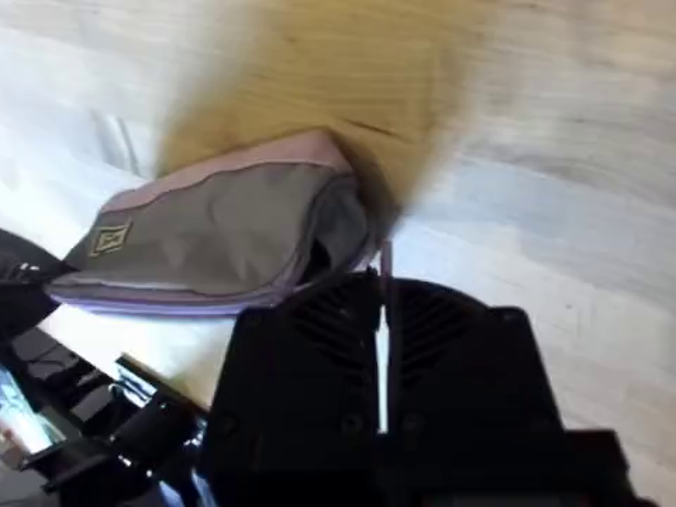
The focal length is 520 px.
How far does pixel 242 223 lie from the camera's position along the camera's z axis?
0.888 ft

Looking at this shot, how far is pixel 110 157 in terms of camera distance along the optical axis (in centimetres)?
42.2

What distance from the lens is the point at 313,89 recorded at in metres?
0.266

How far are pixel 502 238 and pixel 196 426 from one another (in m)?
0.469

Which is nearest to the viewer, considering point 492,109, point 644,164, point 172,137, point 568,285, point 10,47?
point 644,164

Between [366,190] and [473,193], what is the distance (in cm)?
6.2

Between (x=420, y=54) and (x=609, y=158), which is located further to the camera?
(x=420, y=54)

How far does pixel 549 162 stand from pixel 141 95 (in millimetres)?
274

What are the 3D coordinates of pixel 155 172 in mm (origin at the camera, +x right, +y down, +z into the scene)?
(-135, -61, 394)

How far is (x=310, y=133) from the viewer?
275mm

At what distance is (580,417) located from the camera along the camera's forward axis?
270mm

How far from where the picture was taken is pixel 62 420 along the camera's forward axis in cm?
85.8

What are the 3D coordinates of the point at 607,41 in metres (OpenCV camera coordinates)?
(0.097, -0.076, 0.177)

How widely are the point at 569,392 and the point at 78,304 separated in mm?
289

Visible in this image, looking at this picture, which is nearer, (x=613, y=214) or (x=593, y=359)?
(x=613, y=214)

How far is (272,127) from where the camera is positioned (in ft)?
0.978

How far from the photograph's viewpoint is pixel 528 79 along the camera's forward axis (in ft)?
0.654

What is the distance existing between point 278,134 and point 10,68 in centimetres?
29.1

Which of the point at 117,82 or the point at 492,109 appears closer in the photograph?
the point at 492,109

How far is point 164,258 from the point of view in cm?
29.0

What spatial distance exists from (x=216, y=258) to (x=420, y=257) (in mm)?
107

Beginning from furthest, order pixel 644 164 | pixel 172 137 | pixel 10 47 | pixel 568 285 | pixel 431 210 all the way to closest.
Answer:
pixel 10 47 > pixel 172 137 > pixel 431 210 > pixel 568 285 > pixel 644 164

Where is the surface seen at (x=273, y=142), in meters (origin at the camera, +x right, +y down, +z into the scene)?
(-0.035, -0.061, 0.285)
